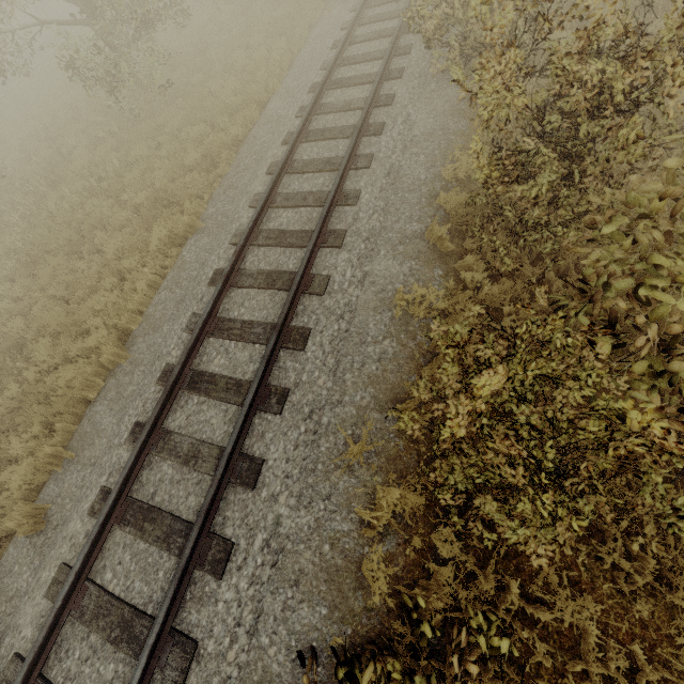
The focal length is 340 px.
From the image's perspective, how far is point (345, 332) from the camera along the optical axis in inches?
215

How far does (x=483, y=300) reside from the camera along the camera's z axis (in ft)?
18.1

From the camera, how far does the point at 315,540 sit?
4223 mm

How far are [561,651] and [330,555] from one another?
2.59 metres

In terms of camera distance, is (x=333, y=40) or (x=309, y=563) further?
(x=333, y=40)

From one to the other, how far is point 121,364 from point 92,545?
3.17m

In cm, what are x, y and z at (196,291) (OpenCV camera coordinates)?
(-288, -100, 676)

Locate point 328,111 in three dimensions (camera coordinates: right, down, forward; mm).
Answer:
(-323, -5577, 8281)

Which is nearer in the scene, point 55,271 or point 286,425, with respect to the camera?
point 286,425

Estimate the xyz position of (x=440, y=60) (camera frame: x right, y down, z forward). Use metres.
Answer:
(2.40, -6.84, 8.30)

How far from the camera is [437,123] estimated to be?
7270 mm

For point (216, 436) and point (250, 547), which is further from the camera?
point (216, 436)

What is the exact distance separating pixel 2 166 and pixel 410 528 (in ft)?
63.3

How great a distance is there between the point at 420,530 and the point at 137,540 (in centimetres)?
385

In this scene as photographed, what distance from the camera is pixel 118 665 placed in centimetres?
406

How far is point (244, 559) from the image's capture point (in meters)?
4.23

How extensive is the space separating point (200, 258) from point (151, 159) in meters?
5.49

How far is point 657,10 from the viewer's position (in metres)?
7.28

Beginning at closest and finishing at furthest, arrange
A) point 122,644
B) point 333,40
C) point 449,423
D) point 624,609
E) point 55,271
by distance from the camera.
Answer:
point 449,423
point 624,609
point 122,644
point 55,271
point 333,40

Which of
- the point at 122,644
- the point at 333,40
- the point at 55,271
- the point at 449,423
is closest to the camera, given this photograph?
the point at 449,423

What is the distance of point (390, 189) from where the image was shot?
22.0ft

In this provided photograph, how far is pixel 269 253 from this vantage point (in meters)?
6.62
